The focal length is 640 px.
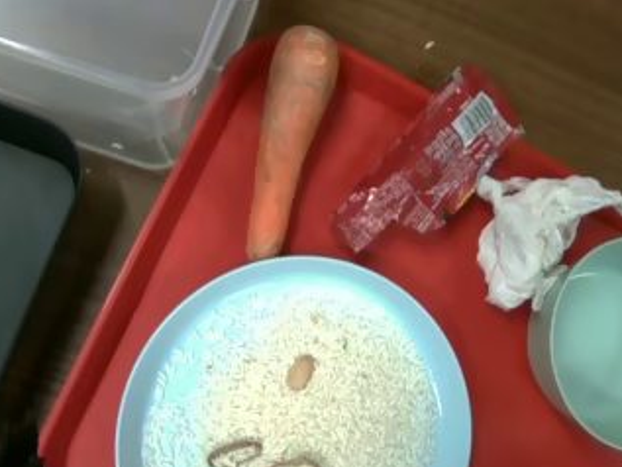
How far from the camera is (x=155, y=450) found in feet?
1.058

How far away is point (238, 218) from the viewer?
355 millimetres

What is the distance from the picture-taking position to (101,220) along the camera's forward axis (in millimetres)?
344

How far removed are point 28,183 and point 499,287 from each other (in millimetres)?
259

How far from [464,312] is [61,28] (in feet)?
0.903

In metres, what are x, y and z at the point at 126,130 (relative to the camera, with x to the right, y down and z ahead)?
(-0.089, -0.050, 0.319)

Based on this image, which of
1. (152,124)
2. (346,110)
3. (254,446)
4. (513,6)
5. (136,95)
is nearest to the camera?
(136,95)

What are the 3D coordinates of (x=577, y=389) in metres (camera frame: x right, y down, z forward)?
(0.164, 0.096, 0.376)

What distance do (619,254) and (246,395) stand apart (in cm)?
23.0

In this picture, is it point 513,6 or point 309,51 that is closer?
point 309,51

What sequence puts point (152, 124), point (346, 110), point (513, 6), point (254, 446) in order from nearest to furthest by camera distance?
point (152, 124) → point (254, 446) → point (346, 110) → point (513, 6)

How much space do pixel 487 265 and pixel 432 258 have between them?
0.032 m

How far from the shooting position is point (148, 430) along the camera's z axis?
12.72 inches

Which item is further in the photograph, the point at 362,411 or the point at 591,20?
the point at 591,20

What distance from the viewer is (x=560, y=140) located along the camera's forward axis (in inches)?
16.04

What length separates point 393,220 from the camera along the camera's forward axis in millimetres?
349

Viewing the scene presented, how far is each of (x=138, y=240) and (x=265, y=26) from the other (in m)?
0.149

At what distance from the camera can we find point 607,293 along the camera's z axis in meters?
0.388

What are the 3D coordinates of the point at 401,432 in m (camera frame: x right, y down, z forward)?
(0.050, 0.111, 0.348)

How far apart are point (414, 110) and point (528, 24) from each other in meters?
0.112

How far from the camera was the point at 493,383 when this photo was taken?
370mm

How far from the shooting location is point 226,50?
1.184ft

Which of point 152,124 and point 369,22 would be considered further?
point 369,22
